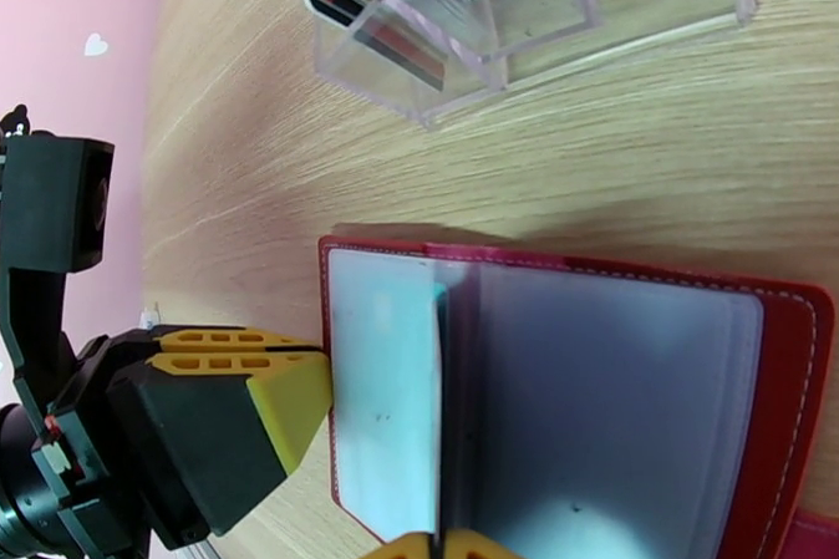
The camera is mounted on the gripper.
[INFO] tool tip to the card holder at <788, 401>: 6.8 centimetres
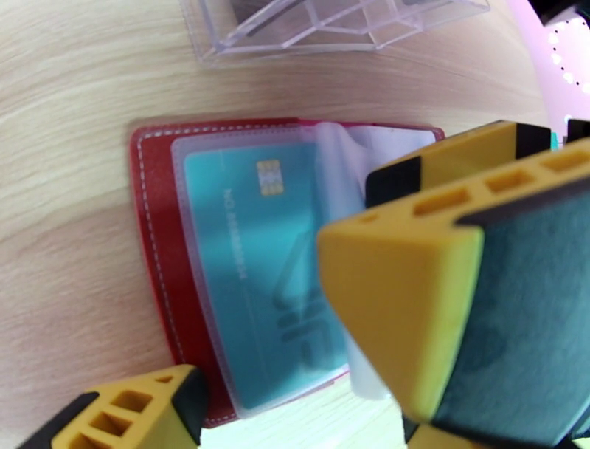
[INFO] tool tip to the card holder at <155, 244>: 6.3 centimetres
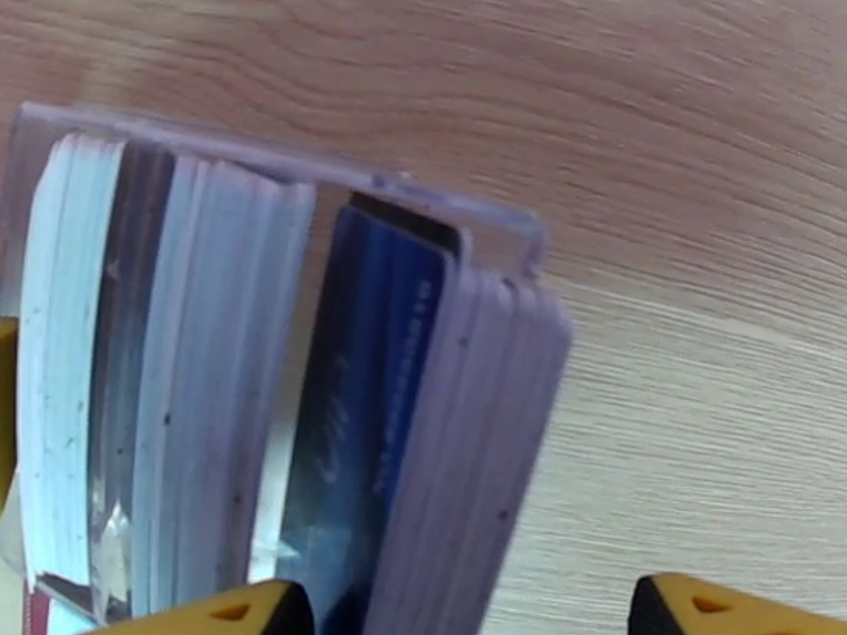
[INFO] tool tip to the blue card at <365, 393>: 3.8 centimetres
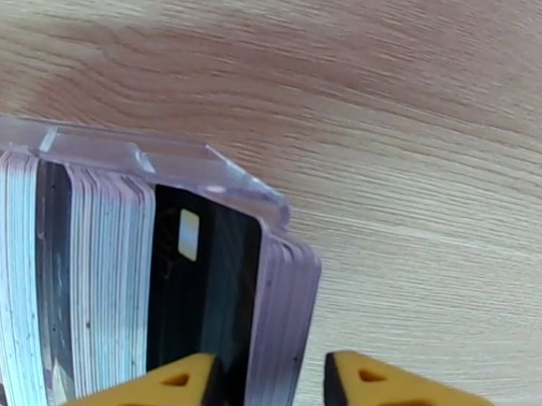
[INFO] tool tip to the black card at <201, 293>: 2.5 centimetres
